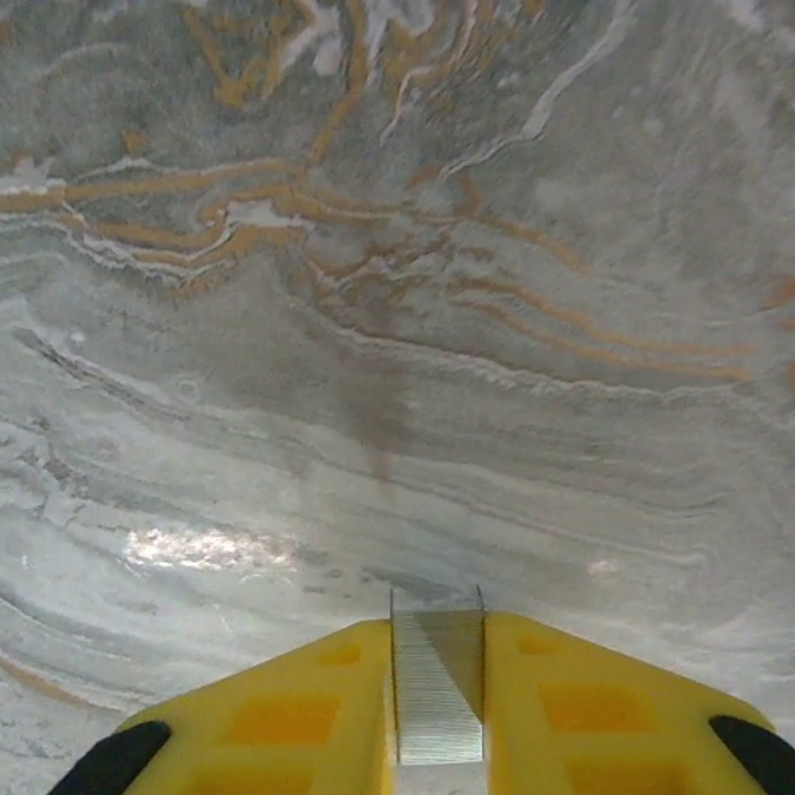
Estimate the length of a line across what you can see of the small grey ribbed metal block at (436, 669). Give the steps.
Physical size ≈ 2.2 cm
Edges: (436, 608), (436, 764)
Size in the image = 764 - 608 = 156 px
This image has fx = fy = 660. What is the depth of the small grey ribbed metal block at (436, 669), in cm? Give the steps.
Distance from the camera = focal length · physical size / size in the image = 660 · 2.2 / 156 = 9.3 cm
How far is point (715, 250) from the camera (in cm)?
8.8
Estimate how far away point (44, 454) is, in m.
0.098
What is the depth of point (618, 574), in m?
0.102
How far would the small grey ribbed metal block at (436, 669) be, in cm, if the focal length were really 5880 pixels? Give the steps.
Distance from the camera = focal length · physical size / size in the image = 5880 · 2.2 / 156 = 82.9 cm
